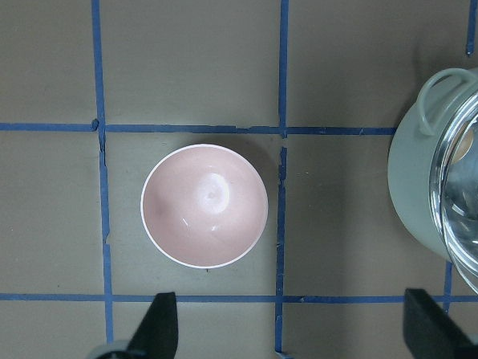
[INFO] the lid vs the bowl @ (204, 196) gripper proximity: The bowl
